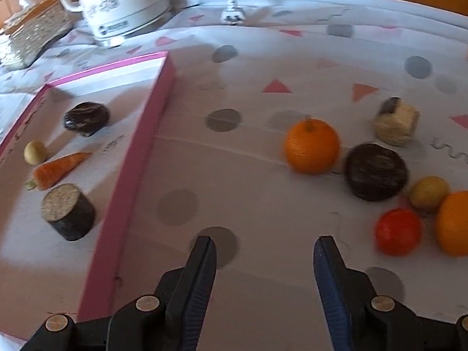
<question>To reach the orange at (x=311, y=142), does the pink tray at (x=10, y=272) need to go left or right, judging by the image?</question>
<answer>right</answer>
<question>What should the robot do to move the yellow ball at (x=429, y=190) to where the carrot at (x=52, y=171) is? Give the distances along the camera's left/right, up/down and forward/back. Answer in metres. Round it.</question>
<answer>left by 0.29 m, up by 0.01 m, forward by 0.05 m</answer>
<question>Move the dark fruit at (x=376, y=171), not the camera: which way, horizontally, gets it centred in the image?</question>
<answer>left</answer>
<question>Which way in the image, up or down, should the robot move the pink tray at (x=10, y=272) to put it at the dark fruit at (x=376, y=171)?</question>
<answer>up</answer>
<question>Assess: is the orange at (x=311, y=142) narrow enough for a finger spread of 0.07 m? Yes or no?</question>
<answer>yes</answer>
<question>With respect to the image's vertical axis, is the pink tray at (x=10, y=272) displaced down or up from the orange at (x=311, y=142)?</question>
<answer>down</answer>
